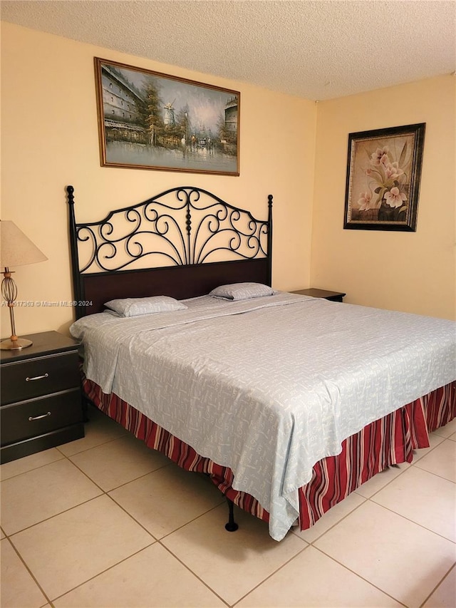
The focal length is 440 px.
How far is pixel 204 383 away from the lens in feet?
6.22

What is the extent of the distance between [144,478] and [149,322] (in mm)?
890

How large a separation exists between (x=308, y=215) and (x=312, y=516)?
3228 millimetres

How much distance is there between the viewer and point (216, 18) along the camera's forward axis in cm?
244

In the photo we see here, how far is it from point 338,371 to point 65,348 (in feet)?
5.02

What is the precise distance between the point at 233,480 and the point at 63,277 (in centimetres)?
184

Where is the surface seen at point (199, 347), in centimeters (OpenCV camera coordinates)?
(-15, 22, 222)

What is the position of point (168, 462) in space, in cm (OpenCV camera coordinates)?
(-32, 86, 240)

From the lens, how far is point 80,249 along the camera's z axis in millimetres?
2953

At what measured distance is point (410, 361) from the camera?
2182mm

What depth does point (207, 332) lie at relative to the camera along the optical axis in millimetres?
2508

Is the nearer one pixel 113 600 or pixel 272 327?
pixel 113 600

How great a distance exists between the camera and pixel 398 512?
6.54 ft

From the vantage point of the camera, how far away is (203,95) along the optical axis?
3400mm

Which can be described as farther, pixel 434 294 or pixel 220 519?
pixel 434 294

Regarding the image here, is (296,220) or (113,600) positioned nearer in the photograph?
(113,600)

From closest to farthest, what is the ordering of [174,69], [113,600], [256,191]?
1. [113,600]
2. [174,69]
3. [256,191]

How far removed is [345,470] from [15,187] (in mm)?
2381

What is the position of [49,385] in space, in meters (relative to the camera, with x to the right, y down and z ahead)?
(-1.00, 0.46, 2.48)

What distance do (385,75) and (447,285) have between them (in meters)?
1.71

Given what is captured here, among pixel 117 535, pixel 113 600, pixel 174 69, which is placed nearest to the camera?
pixel 113 600

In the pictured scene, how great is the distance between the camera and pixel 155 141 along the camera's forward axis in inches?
126

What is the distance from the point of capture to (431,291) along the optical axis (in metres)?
3.65
